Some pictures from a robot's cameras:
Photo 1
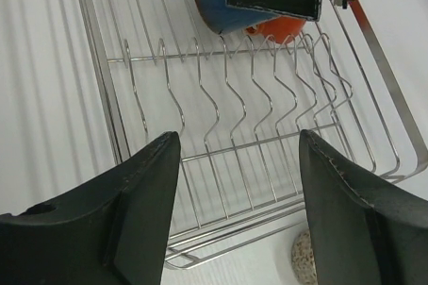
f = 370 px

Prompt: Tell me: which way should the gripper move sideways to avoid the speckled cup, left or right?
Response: left

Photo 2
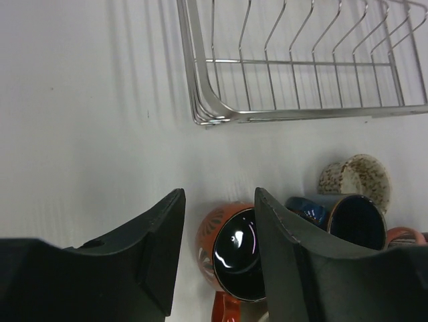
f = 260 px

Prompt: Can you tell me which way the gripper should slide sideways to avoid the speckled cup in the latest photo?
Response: left

